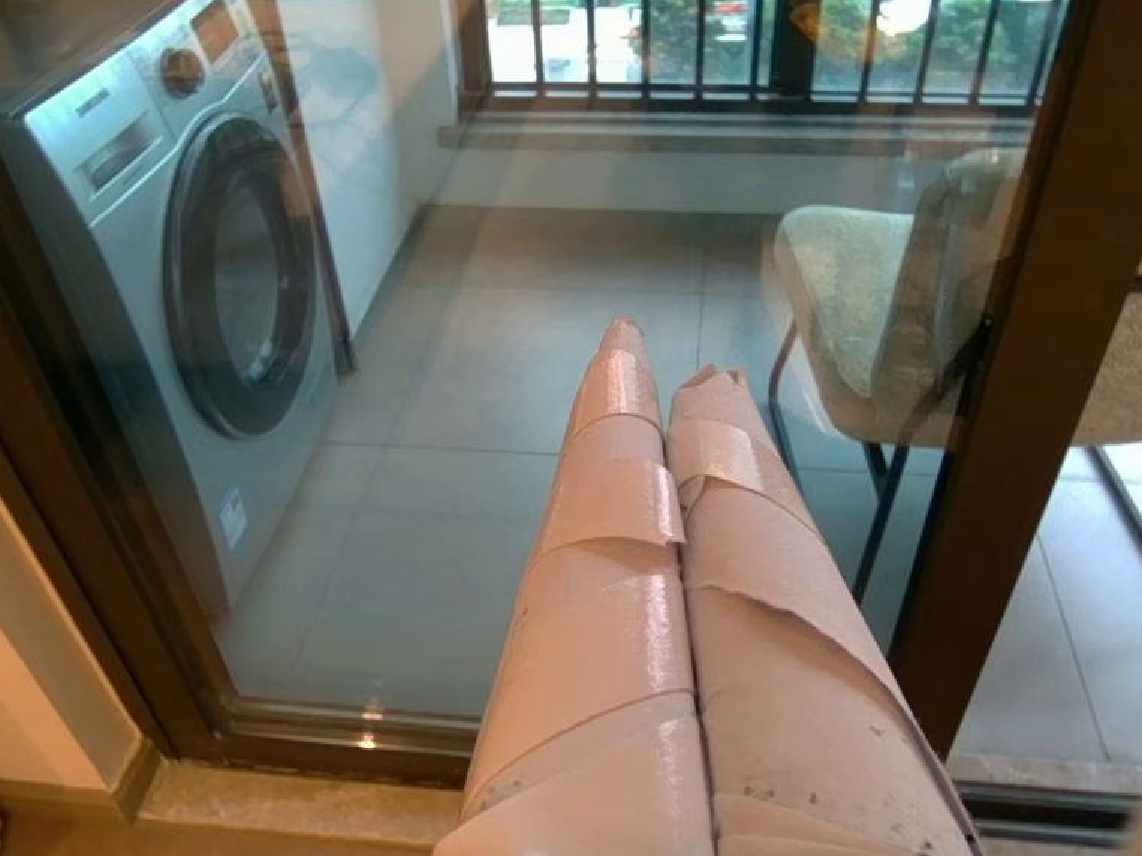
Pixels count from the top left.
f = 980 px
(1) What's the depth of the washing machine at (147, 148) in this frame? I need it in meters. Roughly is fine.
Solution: 0.77 meters
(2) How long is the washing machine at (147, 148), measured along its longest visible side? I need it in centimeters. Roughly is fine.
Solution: 46 centimeters
